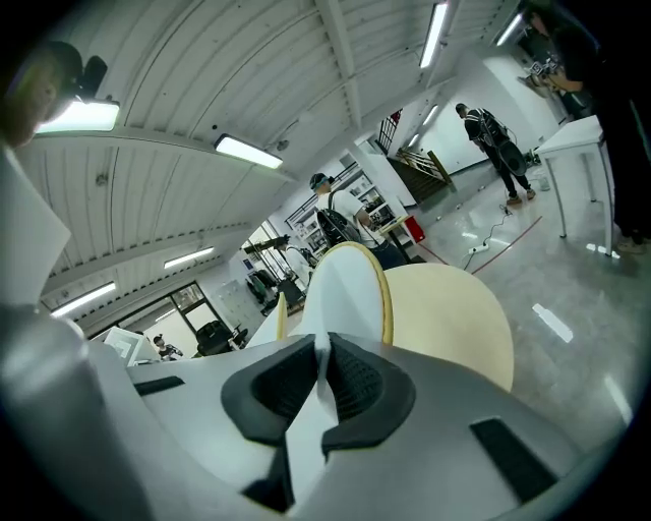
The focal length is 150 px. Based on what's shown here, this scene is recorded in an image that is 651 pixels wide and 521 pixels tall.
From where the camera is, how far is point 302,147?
9.126 ft

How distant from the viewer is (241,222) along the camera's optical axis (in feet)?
13.432

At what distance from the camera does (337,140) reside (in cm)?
311.0

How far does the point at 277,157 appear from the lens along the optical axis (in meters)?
2.093

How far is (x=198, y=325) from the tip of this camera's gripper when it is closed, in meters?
5.313

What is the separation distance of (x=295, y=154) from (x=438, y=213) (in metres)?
3.602

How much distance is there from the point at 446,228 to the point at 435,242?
483mm

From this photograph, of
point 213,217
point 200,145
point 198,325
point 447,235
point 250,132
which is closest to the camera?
point 200,145

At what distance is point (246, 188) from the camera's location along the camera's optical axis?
2873mm

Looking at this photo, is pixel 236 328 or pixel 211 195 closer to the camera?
pixel 211 195

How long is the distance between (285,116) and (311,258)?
229.5 centimetres

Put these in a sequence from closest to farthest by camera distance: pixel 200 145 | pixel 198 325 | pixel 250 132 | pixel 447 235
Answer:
pixel 200 145 < pixel 250 132 < pixel 447 235 < pixel 198 325

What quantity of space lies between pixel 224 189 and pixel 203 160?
876 millimetres

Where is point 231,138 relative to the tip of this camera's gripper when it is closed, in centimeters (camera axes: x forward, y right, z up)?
(114.0, -95.6, 131.7)

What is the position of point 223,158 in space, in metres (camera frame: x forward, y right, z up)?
(1.532, -1.240, 1.252)

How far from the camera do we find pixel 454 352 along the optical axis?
0.231 metres

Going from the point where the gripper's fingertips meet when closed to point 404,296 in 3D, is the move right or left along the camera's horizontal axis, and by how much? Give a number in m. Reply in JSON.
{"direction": "right", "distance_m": 0.314}

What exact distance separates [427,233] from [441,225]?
1.103 ft

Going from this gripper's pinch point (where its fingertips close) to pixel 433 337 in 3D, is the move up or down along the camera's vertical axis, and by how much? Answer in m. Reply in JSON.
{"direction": "down", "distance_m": 0.138}

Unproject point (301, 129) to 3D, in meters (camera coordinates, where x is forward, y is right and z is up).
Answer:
(2.253, -0.369, 2.275)

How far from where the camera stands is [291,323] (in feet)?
11.960

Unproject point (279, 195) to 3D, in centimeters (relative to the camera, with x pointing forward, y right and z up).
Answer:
(396.5, -118.2, 170.6)

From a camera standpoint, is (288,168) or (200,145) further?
(288,168)

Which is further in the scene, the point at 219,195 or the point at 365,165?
the point at 365,165

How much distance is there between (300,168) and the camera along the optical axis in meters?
3.547

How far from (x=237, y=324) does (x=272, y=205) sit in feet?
11.798

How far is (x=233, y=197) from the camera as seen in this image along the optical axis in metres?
2.821
